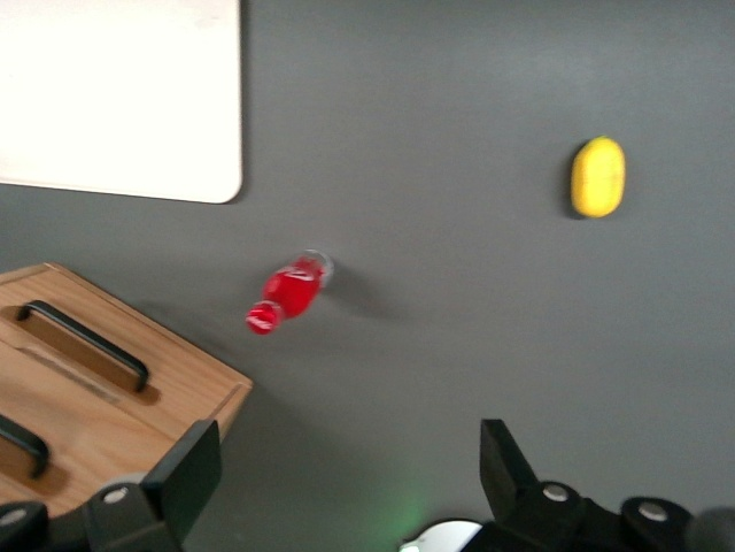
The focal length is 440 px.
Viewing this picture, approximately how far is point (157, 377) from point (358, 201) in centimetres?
33.1

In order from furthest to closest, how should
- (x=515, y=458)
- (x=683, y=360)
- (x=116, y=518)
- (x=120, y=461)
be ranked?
1. (x=683, y=360)
2. (x=120, y=461)
3. (x=515, y=458)
4. (x=116, y=518)

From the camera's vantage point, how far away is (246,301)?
0.607m

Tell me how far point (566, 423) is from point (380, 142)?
0.451m

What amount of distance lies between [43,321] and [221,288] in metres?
0.205

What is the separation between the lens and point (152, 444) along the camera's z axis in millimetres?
464

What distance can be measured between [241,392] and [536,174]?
1.561ft

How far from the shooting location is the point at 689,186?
0.503 metres

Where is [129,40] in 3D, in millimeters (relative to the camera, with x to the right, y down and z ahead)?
(-292, -283, 525)

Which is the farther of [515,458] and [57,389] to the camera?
[57,389]

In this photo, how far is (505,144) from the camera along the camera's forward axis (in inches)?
20.19

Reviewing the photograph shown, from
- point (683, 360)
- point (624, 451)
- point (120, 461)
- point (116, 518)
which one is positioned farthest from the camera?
point (624, 451)

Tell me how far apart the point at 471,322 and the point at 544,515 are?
500mm

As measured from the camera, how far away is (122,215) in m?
0.592

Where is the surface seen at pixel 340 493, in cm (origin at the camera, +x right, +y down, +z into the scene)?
(-5.0, 33.6, 68.0)

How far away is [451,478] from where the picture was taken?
65.0cm

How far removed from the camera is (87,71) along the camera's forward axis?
1.775 feet

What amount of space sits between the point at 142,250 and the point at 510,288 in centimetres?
49.3

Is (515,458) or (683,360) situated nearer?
(515,458)

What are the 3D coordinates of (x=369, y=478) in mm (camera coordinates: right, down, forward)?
(-6, 306, 667)

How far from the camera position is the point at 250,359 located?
24.84 inches

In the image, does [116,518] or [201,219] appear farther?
[201,219]

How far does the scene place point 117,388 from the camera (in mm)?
500
